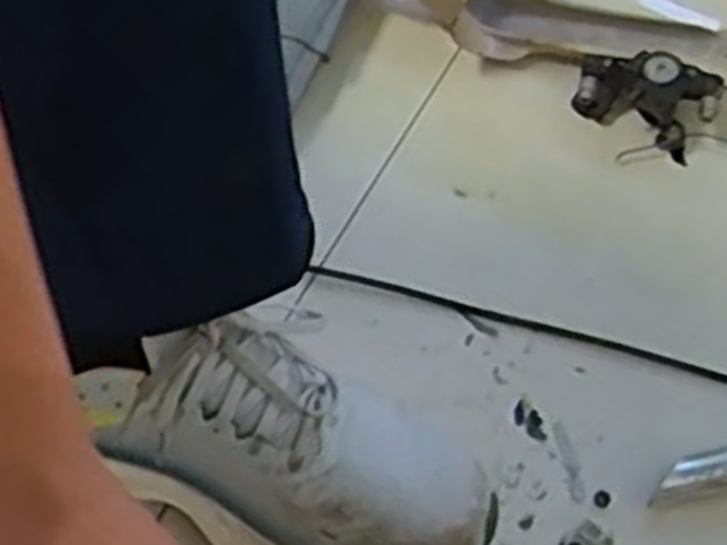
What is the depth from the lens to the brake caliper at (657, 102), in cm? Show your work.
Opposite edges: (582, 60), (709, 122)
True size across the view ≈ 8.8 cm
Size in the image = √((709 - 582)² + (122 - 60)²) = 141 px
Focal length ≈ 1090 px
Depth = focal length × true size / size in the image = 1090 × 8.8 / 141 = 68.0 cm
